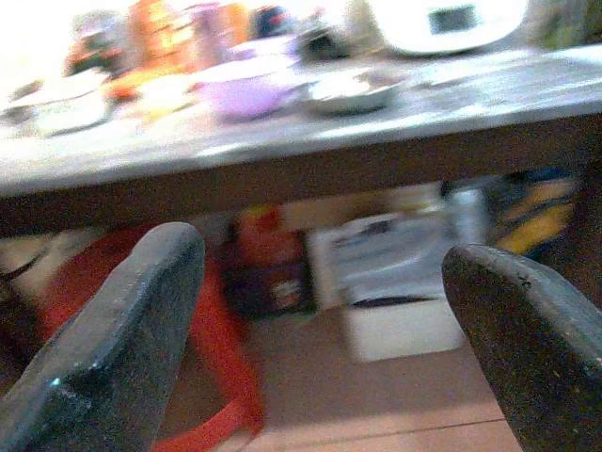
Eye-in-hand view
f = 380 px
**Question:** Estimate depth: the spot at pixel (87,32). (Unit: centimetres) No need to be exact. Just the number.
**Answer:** 85

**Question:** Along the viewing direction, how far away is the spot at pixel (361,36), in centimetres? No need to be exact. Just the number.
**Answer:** 97

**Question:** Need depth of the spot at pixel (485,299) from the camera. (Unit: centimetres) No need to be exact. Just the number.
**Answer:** 9

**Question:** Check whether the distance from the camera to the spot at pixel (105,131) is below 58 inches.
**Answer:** Yes.

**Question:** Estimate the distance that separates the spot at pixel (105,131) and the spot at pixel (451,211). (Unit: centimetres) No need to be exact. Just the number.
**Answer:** 88

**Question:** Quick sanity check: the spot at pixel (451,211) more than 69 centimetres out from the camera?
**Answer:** Yes.

